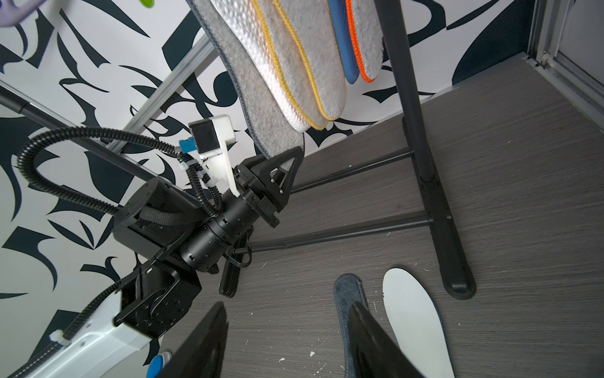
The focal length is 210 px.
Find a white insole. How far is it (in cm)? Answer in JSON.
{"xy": [412, 312], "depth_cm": 34.6}
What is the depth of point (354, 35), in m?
0.25
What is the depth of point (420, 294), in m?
0.35
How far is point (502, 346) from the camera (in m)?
0.28
